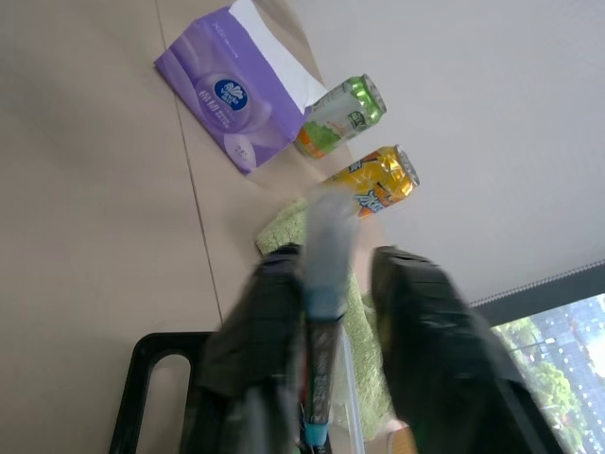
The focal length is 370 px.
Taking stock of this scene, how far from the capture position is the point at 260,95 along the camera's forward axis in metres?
0.289

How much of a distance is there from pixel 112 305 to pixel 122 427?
5.6 cm

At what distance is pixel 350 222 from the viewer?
77 mm

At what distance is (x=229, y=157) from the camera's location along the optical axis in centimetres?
32.3

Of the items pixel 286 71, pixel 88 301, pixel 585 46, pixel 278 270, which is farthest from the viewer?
pixel 585 46

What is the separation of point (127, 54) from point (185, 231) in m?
0.147

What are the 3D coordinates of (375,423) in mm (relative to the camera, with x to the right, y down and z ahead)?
(57, 147, 278)

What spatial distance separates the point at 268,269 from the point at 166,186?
0.190 metres

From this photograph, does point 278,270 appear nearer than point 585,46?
Yes

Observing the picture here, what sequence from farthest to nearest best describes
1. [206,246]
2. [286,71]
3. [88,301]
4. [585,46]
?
[585,46], [286,71], [206,246], [88,301]

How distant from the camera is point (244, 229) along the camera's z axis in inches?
11.72

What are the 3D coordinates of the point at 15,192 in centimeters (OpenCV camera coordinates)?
(-12.9, -1.6, 16.7)

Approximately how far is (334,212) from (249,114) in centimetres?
23.2

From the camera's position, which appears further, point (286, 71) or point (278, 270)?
point (286, 71)

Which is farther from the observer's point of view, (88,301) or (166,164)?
(166,164)

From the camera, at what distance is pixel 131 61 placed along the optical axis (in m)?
0.277

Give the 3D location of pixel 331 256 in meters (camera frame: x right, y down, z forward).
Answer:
(0.007, 0.006, 0.078)

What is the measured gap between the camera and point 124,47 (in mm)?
277

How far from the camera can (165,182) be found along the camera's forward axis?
0.820ft

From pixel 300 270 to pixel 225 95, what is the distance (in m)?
0.233

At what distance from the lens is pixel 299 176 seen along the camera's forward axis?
429 mm

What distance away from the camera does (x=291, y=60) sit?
34.7cm

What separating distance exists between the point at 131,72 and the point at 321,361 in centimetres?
26.4
